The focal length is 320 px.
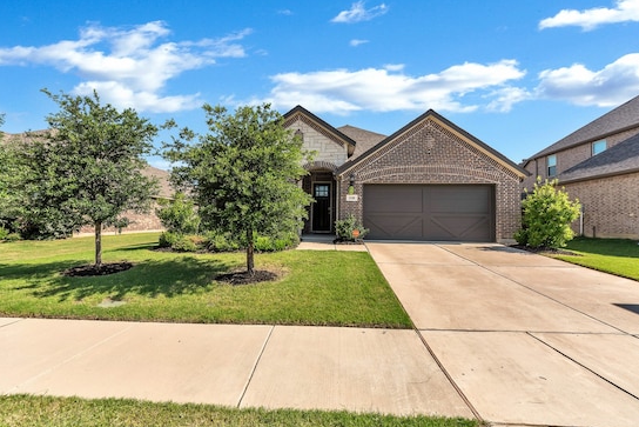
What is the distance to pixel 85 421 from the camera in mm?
2447

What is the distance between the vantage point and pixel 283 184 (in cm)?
644

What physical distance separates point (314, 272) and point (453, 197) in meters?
8.88

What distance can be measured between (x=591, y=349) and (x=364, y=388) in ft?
9.51

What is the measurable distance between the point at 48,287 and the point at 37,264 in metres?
3.52

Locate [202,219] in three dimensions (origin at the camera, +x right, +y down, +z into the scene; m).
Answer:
(-2.50, 0.12, 6.81)

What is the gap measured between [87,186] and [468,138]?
13324mm

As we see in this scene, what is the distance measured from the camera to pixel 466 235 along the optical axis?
13.8 metres

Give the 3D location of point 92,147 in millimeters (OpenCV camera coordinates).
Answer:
(-5041, -1463, 7051)

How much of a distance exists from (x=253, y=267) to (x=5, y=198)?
5.38 metres

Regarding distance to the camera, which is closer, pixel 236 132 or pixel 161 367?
pixel 161 367

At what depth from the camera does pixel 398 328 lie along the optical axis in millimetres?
4427

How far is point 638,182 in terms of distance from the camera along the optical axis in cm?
1342

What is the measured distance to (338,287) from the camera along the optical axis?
623cm

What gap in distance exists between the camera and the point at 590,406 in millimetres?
2690

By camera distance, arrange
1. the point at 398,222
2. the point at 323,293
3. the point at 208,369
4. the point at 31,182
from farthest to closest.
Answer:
the point at 398,222 > the point at 31,182 > the point at 323,293 > the point at 208,369

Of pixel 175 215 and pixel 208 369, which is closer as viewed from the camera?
pixel 208 369

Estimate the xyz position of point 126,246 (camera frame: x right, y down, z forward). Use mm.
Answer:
(-7952, 1345, 13121)

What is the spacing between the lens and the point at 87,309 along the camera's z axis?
5139 millimetres

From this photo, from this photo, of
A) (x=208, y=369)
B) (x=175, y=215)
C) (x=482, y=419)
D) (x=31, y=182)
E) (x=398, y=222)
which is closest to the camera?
(x=482, y=419)

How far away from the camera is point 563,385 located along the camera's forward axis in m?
3.01

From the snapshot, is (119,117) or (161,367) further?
(119,117)

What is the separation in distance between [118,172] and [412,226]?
11.1 m
